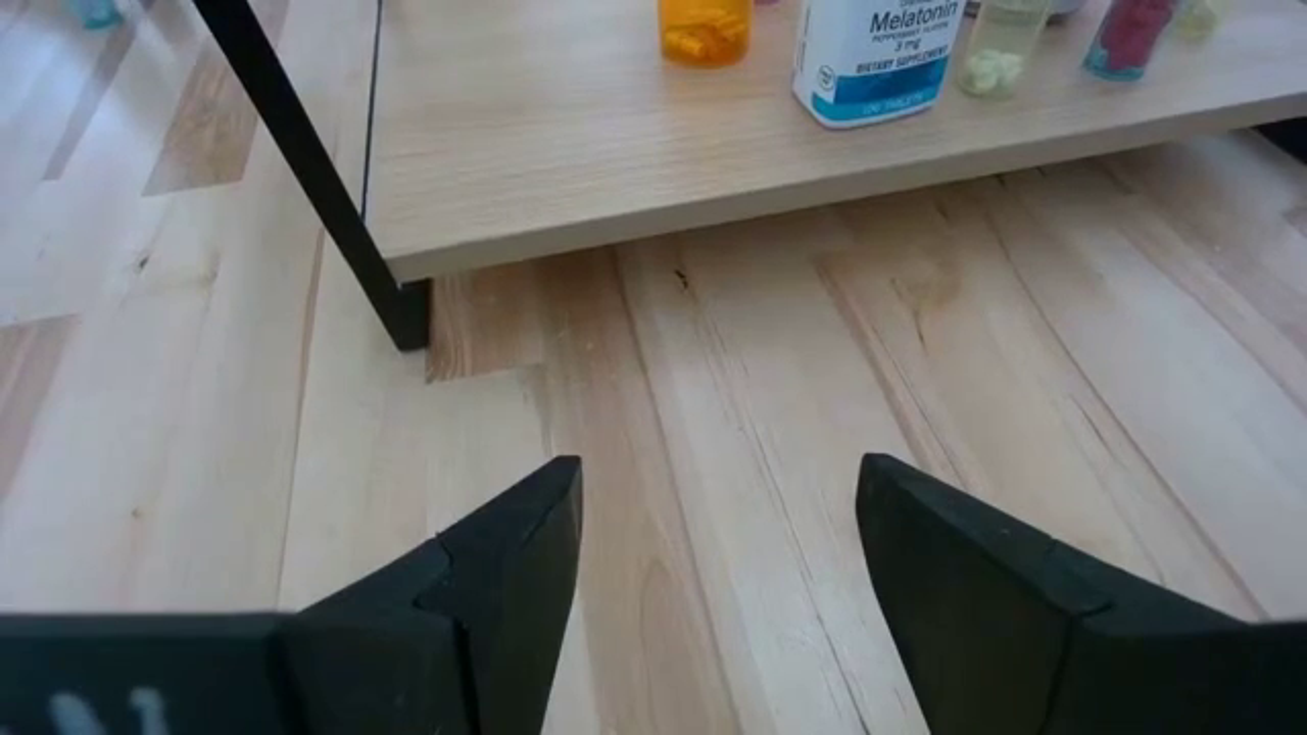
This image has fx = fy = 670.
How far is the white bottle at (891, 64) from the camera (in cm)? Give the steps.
Physical size ≈ 5.2 cm
Endpoints: (795, 64), (946, 64)
Apparent size = 946 - 795 = 151 px
Distance from the camera = focal length × physical size / apparent size = 670 × 5.2 / 151 = 23.1 cm
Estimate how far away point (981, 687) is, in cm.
7.2
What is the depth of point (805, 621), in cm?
18.7
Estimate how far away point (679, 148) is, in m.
0.246
